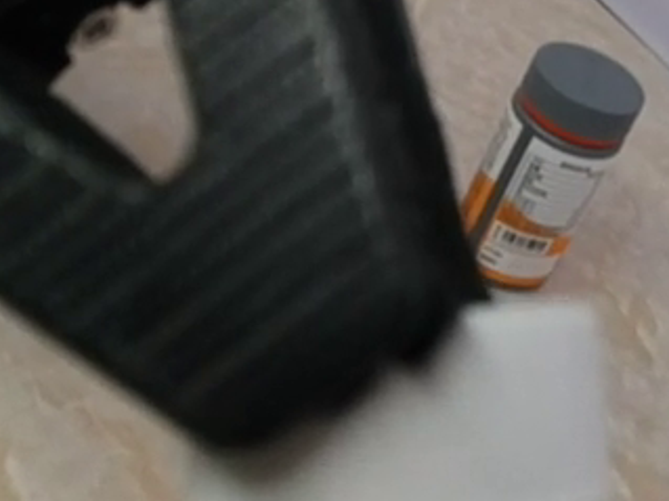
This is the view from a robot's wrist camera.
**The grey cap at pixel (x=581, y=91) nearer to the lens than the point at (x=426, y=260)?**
no

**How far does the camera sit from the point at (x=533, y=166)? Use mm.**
Depth: 451 mm.

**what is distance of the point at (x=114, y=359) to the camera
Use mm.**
Somewhere near 58 mm.

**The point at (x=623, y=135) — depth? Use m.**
0.442 m, roughly.

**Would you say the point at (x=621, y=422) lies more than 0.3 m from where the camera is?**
yes

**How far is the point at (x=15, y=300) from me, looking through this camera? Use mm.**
Approximately 60 mm.

